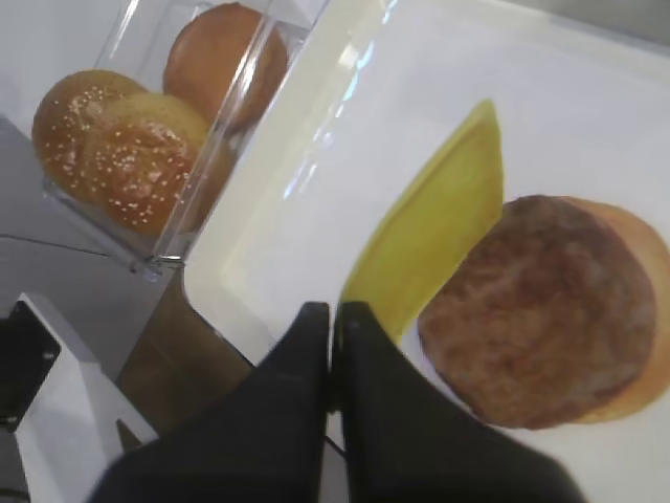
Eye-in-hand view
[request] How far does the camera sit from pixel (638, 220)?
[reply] 8.6 inches
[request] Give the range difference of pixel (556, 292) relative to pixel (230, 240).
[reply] -5.3 inches
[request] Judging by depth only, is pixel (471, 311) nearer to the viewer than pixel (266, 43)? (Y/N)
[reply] Y
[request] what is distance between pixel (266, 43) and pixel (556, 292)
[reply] 9.5 inches
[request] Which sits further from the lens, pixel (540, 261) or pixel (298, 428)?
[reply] pixel (540, 261)
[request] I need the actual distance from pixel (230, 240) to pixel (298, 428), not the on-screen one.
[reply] 10.8 inches
